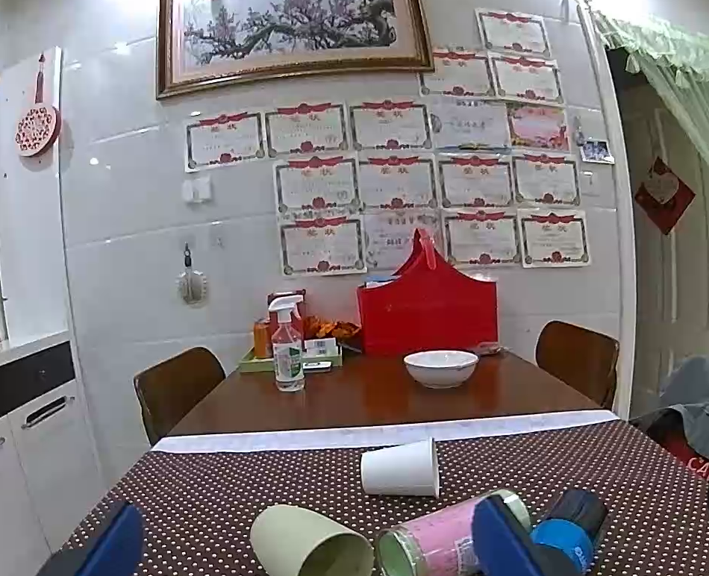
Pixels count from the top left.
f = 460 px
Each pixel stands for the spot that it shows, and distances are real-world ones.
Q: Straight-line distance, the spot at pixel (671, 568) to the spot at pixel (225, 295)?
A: About 147.0 cm
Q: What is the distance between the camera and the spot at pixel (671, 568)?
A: About 30.7 cm
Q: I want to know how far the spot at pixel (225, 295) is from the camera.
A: About 154.0 cm
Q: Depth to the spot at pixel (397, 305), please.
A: About 136.2 cm
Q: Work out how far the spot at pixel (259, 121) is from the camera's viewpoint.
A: About 151.3 cm
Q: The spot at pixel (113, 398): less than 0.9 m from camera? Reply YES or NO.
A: NO
